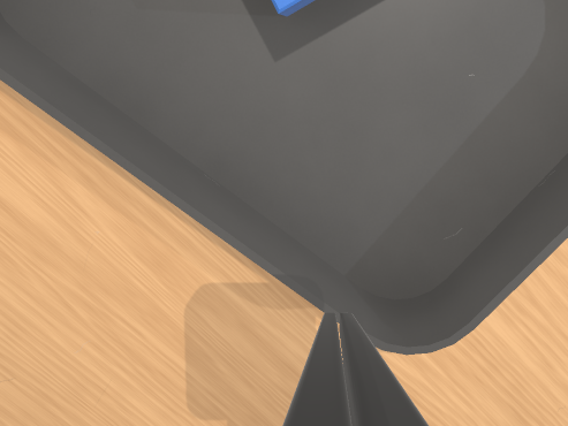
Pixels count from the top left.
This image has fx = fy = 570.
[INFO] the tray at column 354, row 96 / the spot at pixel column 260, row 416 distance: 16.8 cm
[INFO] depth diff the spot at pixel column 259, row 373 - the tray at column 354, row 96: 4.7 cm
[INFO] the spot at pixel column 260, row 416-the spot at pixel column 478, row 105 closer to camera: The spot at pixel column 478, row 105
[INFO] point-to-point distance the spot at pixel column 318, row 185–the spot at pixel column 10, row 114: 13.7 cm
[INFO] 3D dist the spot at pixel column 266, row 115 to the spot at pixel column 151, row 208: 6.8 cm
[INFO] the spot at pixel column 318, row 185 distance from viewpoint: 24.8 cm
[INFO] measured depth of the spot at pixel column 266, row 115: 24.0 cm
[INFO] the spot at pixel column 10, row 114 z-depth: 25.0 cm
